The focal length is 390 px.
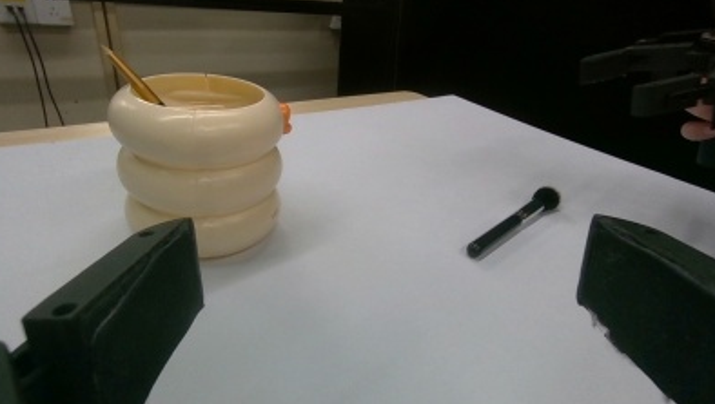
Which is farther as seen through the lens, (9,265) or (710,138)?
(710,138)

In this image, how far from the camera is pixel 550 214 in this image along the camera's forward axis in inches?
14.92

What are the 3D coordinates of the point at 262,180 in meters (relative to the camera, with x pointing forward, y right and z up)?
(0.249, -0.061, 0.014)

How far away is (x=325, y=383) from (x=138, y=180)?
0.153 metres

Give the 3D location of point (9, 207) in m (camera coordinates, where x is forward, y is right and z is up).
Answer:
(0.270, -0.246, -0.004)

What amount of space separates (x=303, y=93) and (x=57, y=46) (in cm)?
97.9

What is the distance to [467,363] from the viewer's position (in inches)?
8.49

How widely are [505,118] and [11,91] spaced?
133.2 centimetres

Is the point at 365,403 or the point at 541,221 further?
the point at 541,221

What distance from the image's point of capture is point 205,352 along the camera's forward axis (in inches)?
7.75

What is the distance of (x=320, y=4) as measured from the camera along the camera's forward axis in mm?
1266

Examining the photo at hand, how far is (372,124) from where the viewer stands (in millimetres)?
527

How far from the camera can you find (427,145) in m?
0.485

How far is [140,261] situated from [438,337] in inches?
7.60

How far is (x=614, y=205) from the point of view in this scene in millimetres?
414

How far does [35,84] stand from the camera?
1132 millimetres

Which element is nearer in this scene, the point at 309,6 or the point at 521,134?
the point at 521,134
